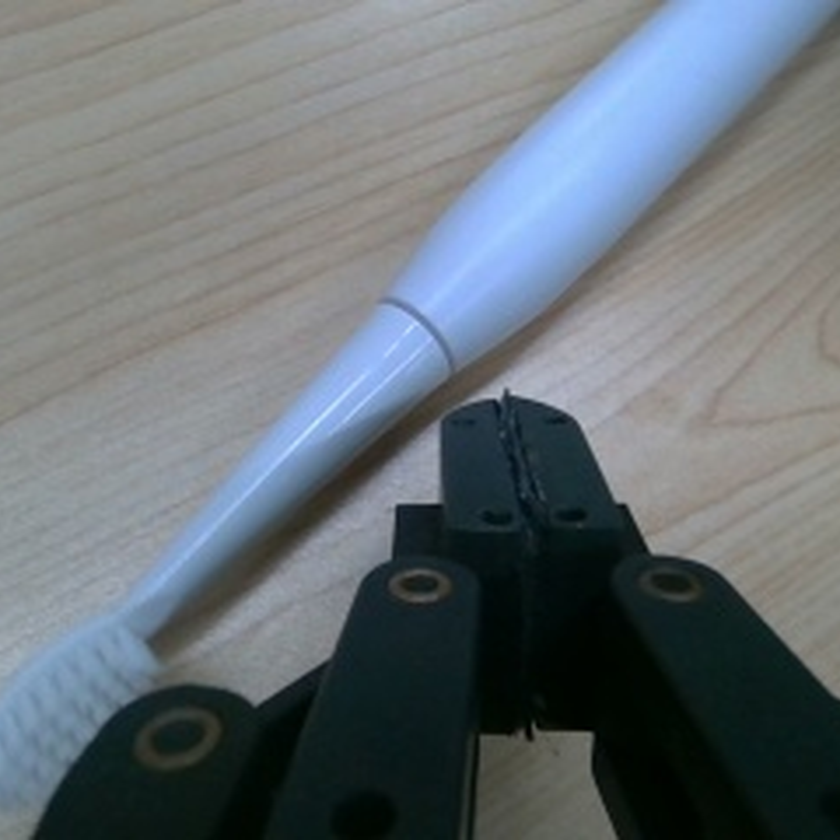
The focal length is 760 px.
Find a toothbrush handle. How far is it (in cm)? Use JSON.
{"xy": [561, 197], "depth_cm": 12.1}
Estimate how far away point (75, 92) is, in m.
0.141
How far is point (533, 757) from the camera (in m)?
0.109
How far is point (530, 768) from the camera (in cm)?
10.8
